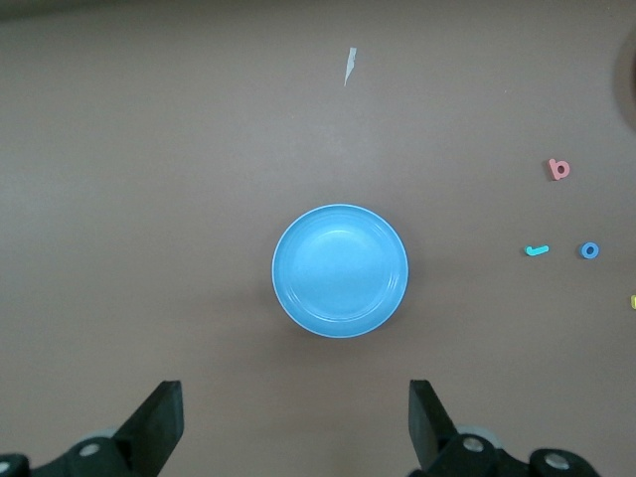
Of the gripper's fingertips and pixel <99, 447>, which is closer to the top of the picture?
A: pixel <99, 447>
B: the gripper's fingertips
B
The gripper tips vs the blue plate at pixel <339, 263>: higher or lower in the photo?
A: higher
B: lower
B
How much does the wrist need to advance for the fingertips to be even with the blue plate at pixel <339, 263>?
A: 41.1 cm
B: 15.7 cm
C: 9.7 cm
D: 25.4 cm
A
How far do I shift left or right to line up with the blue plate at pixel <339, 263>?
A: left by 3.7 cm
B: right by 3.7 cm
B
